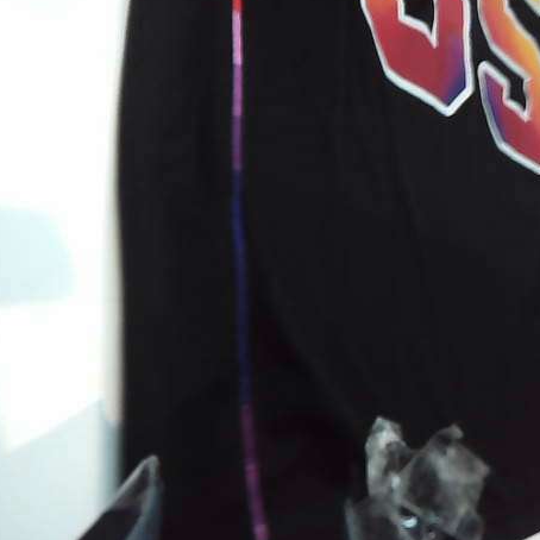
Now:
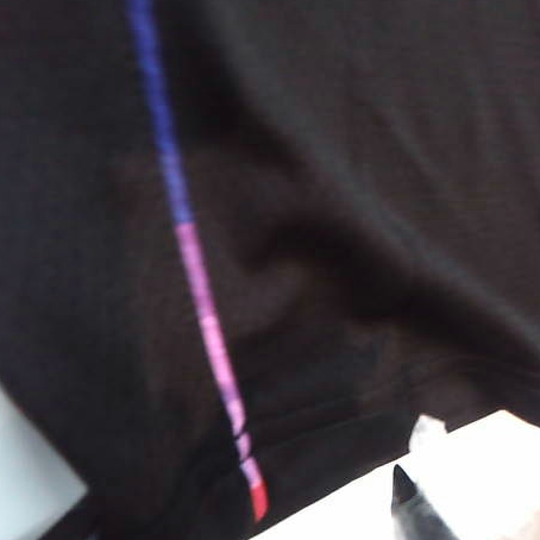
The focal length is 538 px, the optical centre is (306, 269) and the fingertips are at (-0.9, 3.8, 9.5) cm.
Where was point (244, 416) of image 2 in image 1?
[265, 537]
